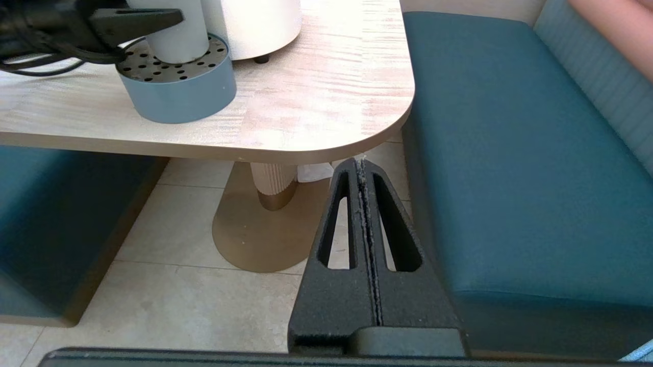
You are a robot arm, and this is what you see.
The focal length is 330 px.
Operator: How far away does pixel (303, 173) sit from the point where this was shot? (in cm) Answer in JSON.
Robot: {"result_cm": 123.8}
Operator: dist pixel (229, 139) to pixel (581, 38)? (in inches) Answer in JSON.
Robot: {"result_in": 48.1}
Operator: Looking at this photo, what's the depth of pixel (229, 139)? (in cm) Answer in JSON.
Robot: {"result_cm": 34.5}
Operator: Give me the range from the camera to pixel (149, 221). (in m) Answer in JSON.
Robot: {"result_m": 1.151}
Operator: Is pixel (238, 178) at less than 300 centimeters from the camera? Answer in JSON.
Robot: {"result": true}
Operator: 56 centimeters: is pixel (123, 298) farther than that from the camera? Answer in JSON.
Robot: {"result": true}
